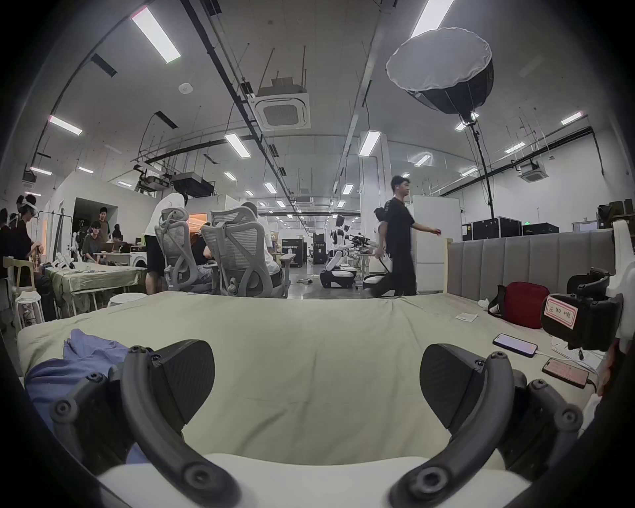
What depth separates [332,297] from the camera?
3087 millimetres

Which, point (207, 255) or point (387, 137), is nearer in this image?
point (207, 255)

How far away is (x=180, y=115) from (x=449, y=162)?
9544 millimetres

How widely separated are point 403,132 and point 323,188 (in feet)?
12.97

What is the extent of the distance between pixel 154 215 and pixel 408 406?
2186mm

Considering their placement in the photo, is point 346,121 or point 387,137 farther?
point 387,137

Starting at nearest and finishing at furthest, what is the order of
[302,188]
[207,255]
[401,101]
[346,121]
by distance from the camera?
[207,255] < [401,101] < [346,121] < [302,188]

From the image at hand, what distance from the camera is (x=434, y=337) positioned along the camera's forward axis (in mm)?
496

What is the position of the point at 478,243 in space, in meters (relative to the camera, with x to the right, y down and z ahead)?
(0.887, -0.064, 0.800)

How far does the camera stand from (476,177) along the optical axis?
16.612 ft

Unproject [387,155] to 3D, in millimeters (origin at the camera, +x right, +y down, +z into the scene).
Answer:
(2381, -3425, 5661)

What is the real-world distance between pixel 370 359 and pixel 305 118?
3725 mm

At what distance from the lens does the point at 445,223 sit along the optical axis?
2823 millimetres

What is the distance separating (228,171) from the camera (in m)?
6.59

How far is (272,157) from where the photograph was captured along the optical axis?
5809mm

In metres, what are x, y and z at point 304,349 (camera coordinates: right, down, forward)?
(-0.039, 0.265, 0.486)

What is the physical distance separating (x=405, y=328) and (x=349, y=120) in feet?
19.34

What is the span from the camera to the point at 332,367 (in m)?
0.40

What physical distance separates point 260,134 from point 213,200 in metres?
3.18

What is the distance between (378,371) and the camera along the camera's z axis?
1.204 feet

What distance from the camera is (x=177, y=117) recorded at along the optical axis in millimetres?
3341

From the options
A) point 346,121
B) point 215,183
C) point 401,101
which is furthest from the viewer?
point 215,183

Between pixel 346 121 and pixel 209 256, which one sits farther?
pixel 346 121
